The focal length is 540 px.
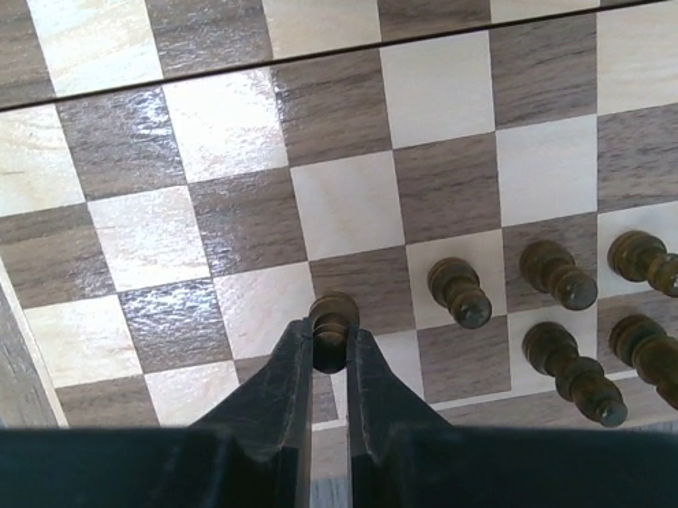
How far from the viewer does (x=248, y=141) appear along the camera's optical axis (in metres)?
0.155

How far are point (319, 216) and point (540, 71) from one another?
0.076 m

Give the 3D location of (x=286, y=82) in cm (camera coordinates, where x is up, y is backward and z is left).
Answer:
(4.8, -15.0, 1.5)

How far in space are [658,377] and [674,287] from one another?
0.097 ft

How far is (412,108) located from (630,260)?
81 millimetres

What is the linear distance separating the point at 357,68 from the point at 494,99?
0.040 m

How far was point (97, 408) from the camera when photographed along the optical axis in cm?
17.9

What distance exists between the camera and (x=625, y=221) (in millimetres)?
167

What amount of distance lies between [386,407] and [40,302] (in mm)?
130

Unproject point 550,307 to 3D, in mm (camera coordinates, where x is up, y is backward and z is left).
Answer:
(-18, -176, -70)

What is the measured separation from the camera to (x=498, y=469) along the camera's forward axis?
3.2 centimetres

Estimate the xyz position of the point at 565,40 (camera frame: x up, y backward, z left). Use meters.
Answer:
(0.060, -0.150, -0.063)

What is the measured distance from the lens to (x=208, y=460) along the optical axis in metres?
0.040

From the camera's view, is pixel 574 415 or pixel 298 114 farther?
pixel 574 415

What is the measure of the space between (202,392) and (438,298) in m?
0.084

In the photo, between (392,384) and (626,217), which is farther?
(626,217)

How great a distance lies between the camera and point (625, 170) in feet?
0.533

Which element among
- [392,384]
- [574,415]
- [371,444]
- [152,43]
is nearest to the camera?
[371,444]

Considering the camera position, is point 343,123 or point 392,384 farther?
point 343,123

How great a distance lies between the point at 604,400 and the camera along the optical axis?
0.466 ft

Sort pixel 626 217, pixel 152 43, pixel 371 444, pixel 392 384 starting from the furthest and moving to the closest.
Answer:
1. pixel 626 217
2. pixel 152 43
3. pixel 392 384
4. pixel 371 444

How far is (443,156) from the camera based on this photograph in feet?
0.520

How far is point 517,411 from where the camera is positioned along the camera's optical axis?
7.39 inches
